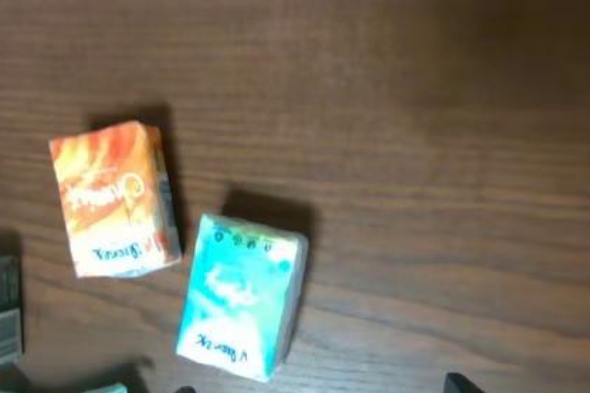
1. The camera is staying still. Which way should the packet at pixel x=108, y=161 move so it's centred from side to side in the photo?
A. left
B. right
B
2. Would you say the packet is narrower than 85 mm?
A. No
B. Yes
B
